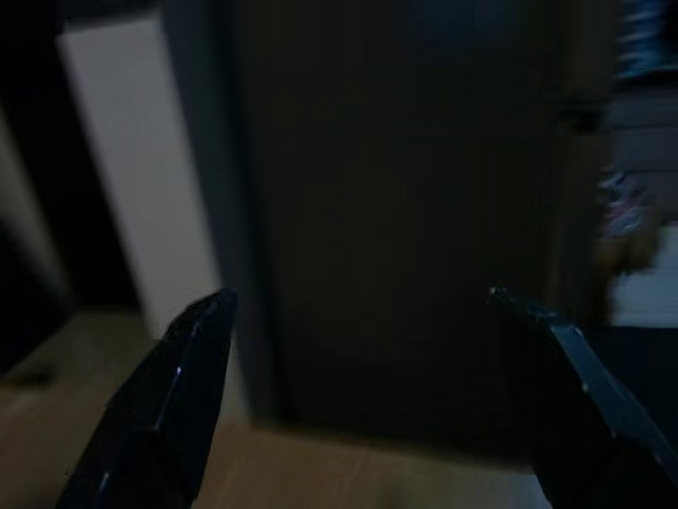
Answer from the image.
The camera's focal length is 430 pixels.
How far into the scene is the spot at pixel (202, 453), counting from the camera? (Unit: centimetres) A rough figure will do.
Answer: 8 cm
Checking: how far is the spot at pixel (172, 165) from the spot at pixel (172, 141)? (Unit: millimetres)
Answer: 38 mm
